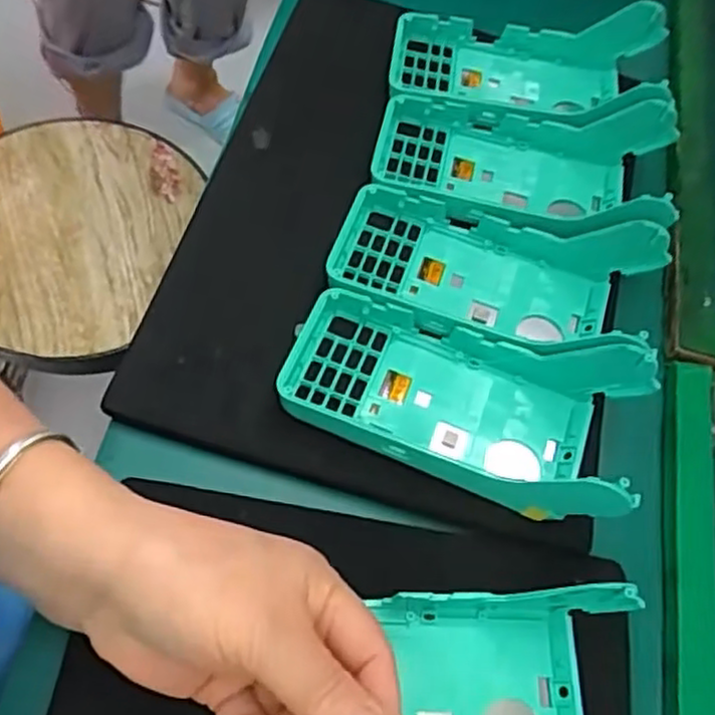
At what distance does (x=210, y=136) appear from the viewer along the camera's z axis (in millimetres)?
1373

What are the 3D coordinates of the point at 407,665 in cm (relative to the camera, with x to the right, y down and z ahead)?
(2.2, 13.6, 32.4)

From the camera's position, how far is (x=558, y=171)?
0.464m

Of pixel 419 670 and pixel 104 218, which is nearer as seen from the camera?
pixel 419 670

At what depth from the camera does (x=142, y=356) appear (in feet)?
1.257

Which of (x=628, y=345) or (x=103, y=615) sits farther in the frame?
(x=628, y=345)

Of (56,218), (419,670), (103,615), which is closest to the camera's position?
(103,615)

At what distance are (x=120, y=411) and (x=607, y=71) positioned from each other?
0.391 meters

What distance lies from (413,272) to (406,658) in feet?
0.675

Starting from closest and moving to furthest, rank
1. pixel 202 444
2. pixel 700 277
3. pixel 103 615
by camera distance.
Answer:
pixel 103 615 → pixel 202 444 → pixel 700 277

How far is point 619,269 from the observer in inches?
16.29

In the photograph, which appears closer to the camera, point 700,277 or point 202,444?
point 202,444

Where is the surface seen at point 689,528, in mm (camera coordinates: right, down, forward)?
(169, 87, 372)

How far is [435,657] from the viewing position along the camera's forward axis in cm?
32.8

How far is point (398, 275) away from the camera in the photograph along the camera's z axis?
1.383 feet

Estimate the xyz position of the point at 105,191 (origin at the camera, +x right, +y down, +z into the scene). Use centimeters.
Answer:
(-25.8, -17.0, 75.2)

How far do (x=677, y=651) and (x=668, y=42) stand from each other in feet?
1.365

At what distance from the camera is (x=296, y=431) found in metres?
0.363

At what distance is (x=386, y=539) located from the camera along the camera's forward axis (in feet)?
1.174

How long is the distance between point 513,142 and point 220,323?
22.2 cm

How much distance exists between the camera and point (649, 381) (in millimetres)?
352

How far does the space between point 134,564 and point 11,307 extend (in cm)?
51.2

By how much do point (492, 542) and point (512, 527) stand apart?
0.012 meters
